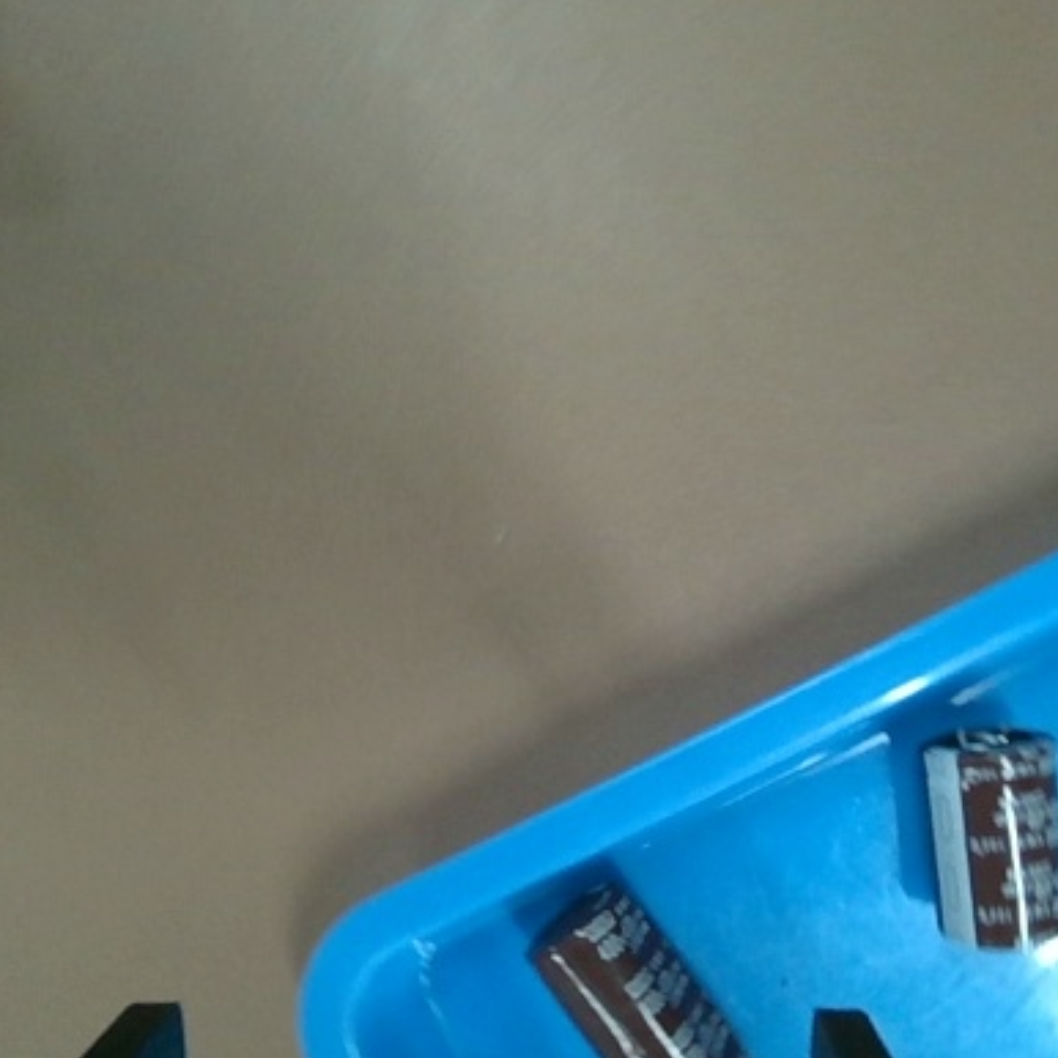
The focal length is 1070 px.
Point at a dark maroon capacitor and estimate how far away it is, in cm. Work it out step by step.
Pixel: (615, 968)
Edge pixels: (600, 1057), (697, 985)
Size in pixels = √((697 − 600)² + (1057 − 985)²) = 121 px
Physical size ≈ 2.8 cm
Distance = focal length × physical size / size in pixels = 1070 × 2.8 / 121 = 24.8 cm
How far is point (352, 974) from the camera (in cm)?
24.6
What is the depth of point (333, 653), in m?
0.273
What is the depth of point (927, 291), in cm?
25.3
